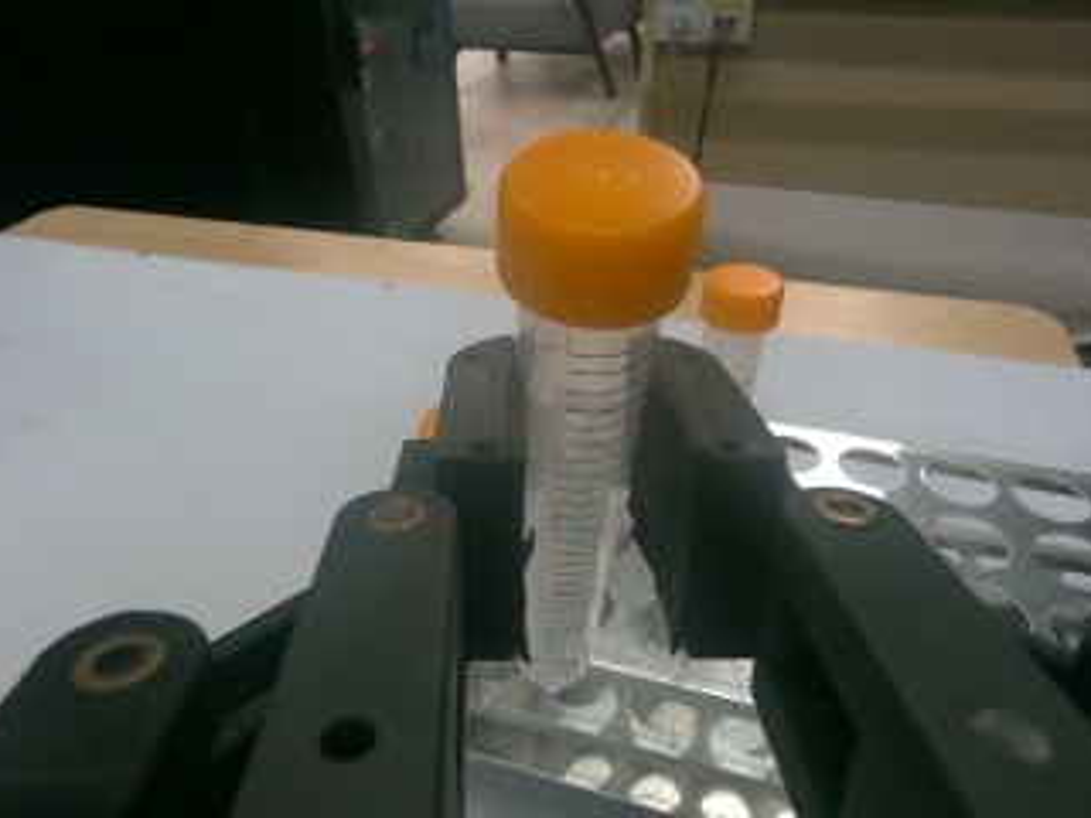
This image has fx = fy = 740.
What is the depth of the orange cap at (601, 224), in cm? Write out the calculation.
Real size ≈ 2.0 cm
Edge pixels: (601, 131), (601, 328)
Size in pixels = 328 - 131 = 197 px
Distance from the camera = focal length · real size / size in pixels = 740 · 2.0 / 197 = 7.5 cm
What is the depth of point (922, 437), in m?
0.335
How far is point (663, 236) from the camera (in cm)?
6.8
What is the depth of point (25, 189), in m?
1.241
